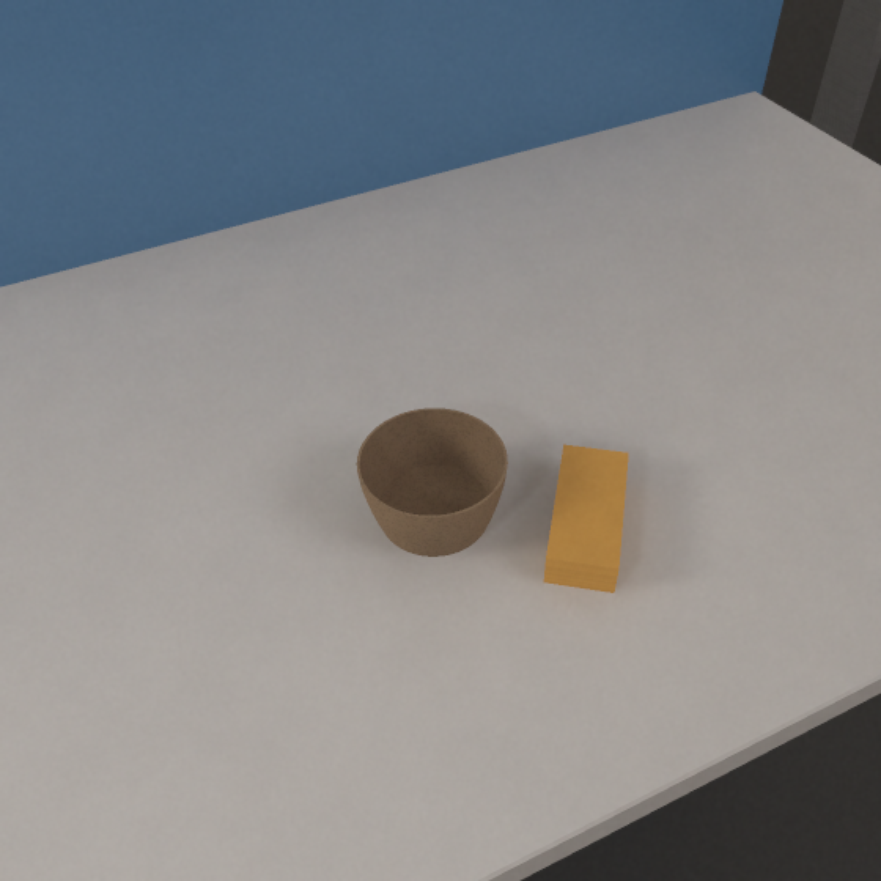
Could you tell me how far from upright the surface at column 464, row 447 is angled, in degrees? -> 12
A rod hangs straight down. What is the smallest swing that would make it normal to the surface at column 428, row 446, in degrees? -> 77
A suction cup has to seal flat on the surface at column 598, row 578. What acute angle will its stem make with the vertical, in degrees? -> 90
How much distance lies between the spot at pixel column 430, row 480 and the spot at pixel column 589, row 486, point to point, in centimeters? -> 11.9
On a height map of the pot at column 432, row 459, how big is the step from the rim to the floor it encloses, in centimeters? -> 4.9
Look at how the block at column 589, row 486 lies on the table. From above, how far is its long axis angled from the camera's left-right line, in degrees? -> 78
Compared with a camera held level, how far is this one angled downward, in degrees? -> 45
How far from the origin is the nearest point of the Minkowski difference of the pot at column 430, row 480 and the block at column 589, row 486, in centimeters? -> 3.8
